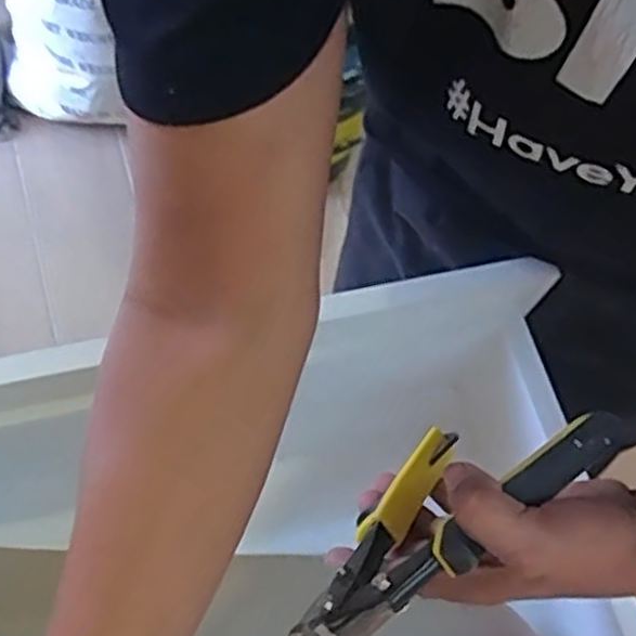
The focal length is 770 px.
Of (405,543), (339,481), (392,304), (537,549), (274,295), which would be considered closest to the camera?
(274,295)

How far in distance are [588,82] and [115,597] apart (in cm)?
27.2

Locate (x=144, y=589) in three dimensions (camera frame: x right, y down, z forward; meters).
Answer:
(-0.078, 0.123, 0.329)

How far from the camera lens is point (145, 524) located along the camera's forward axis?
327 millimetres

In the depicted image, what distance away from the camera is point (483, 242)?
1.989 feet

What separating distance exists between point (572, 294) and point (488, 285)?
0.224 ft

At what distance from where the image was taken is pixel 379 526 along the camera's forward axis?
0.430m

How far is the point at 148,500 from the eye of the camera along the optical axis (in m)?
0.328

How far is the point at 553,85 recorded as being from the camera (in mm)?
272

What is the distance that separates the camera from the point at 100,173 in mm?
1534

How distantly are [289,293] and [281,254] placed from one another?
2.1cm

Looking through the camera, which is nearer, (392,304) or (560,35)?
(560,35)

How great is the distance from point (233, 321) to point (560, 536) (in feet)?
0.583

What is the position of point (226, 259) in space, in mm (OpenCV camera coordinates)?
(-35, -21, 299)

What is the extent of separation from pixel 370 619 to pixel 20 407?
0.284 m

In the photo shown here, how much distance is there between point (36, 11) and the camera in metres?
1.389

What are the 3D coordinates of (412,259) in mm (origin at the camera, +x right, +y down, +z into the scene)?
(75, -44, 639)

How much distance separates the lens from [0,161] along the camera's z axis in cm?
149.2

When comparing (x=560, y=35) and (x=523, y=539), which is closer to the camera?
(x=560, y=35)

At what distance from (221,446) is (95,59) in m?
1.182

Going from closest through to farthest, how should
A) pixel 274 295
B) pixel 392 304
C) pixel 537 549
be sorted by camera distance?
pixel 274 295
pixel 537 549
pixel 392 304

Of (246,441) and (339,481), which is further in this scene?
(339,481)

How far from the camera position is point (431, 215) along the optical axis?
1.982ft
